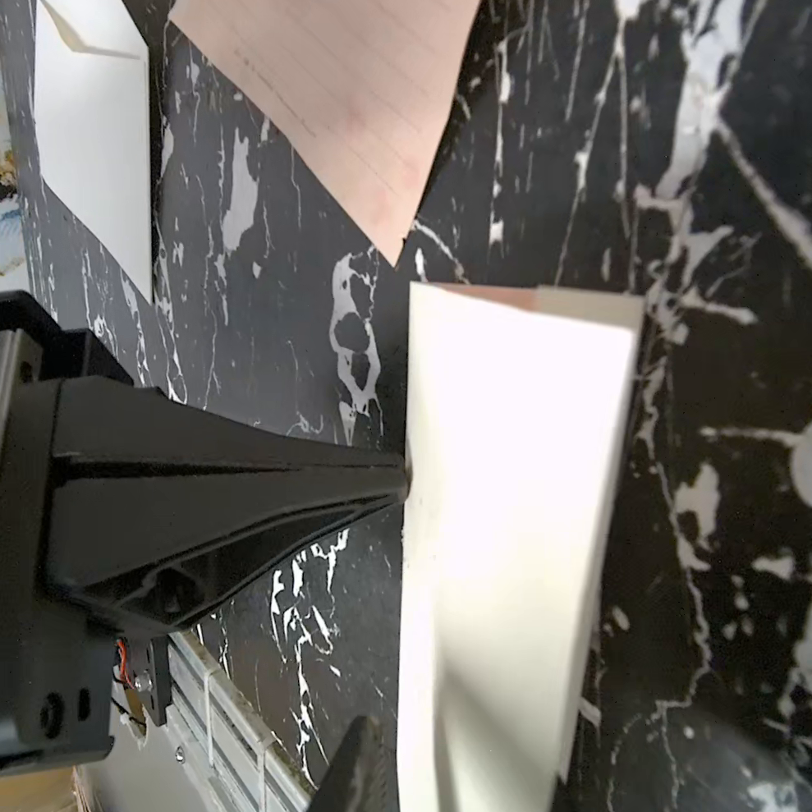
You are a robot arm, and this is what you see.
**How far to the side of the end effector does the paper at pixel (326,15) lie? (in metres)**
Should be 0.034 m to the left.

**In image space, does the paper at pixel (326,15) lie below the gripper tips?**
No.

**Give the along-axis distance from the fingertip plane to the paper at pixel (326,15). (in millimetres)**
120 mm from the fingertips.

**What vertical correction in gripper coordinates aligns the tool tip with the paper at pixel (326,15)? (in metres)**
The gripper should go 0.115 m up.

